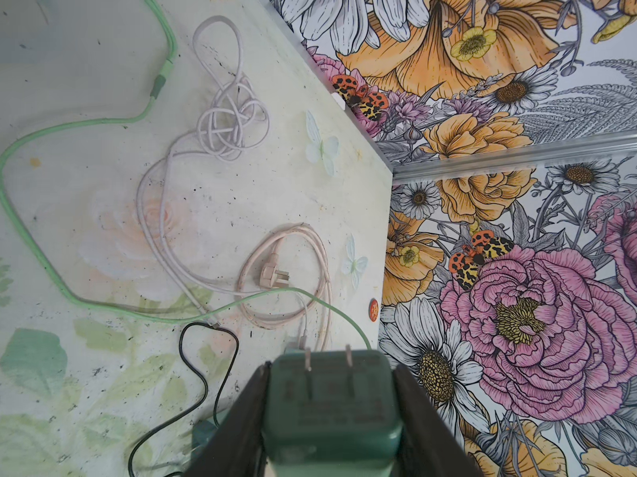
Operator: Can you estimate how far the green plug at pixel (329, 396) is from the spot at (489, 142) (millimetres)? No need to be exact.
Robot: 744 mm
Operator: Need the closer of the spot at (541, 66) and the green plug at pixel (329, 396) to the camera.
Robot: the green plug at pixel (329, 396)
Operator: Work out how far the spot at (489, 142) is from the camera's viewpoint. [millimetres] No need to be exact.
Robot: 635 mm
Operator: How much is the distance from the spot at (541, 66) to the spot at (228, 347) (millimetres)? No need to be exact.
Robot: 639 mm
Operator: Given the spot at (331, 206) and the spot at (228, 347), return the one closer to the camera.
Robot: the spot at (228, 347)
